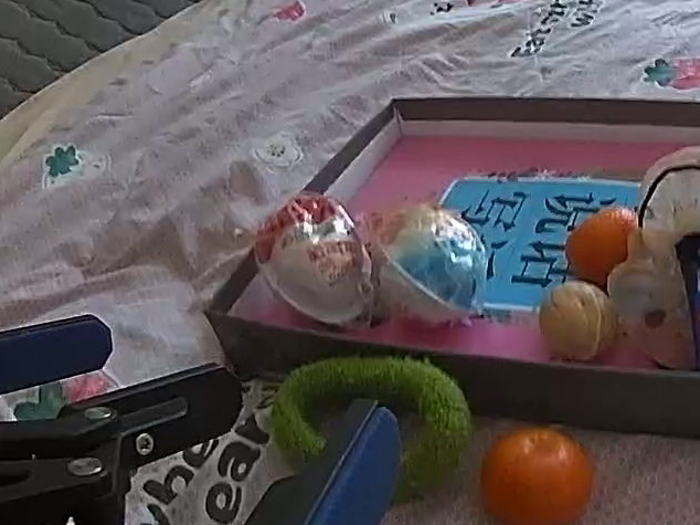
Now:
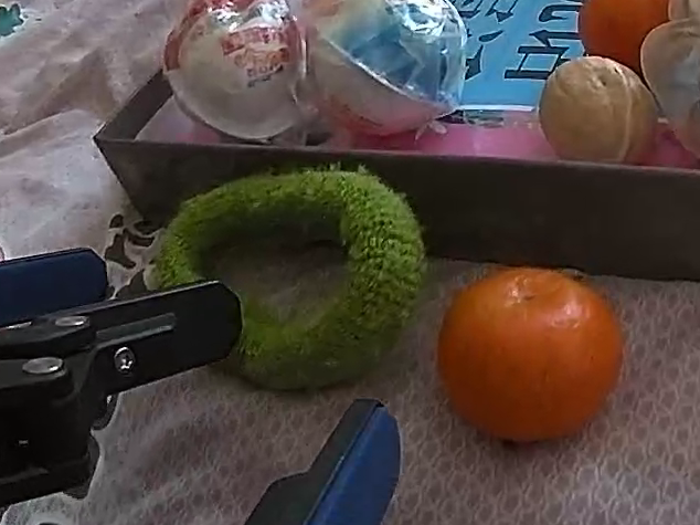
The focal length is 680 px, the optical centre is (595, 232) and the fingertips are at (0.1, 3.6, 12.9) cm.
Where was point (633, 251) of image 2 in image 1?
[601, 414]
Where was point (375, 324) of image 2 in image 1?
[443, 462]
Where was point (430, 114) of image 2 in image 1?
[463, 315]
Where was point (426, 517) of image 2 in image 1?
out of view
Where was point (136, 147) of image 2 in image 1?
[243, 323]
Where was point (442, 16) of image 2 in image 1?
[472, 247]
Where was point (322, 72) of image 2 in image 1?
[389, 285]
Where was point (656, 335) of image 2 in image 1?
[614, 468]
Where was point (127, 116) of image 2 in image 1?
[227, 293]
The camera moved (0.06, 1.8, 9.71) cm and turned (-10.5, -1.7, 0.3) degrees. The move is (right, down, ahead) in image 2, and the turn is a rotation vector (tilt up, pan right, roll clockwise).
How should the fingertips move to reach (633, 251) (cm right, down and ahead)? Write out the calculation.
In image 1: (601, 414)
Lens distortion: too large to triangulate
Depth by eye ~ 16.8 cm
Right of the camera = (x - centre x) * depth / focal length = (633 - 595) * 16.8 / 680 = 0.9 cm
Down from the camera = (y - centre y) * depth / focal length = (251 - 232) * 16.8 / 680 = 0.5 cm
Offset = (right, down, depth) - fingertips = (0.9, 0.5, 16.8) - (0.1, 3.6, 12.9) = (0.8, -3.1, 3.9) cm
Between the fingers? no
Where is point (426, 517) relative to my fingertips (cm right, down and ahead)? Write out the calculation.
In image 1: out of view, so can't triangulate
Depth by eye ~ 13.1 cm
Right of the camera ~ -3.6 cm
Down from the camera ~ 6.0 cm
Offset = (right, down, depth) - fingertips = (-3.6, 6.0, 13.1) - (0.1, 3.6, 12.9) = (-3.7, 2.4, 0.2) cm
Between the fingers? no
